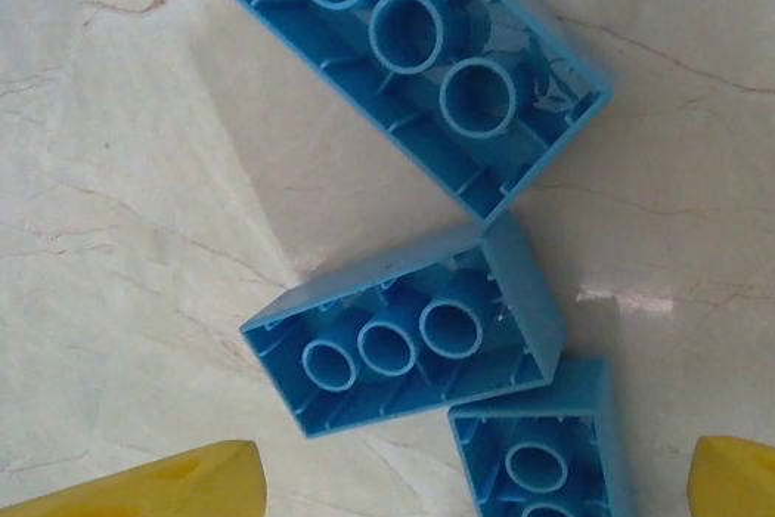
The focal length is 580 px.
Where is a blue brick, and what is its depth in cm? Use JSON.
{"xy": [448, 321], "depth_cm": 12.0}
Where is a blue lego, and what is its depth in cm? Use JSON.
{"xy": [421, 27], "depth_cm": 10.9}
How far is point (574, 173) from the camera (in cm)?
11.7
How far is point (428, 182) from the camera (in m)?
0.128
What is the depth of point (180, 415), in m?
0.184
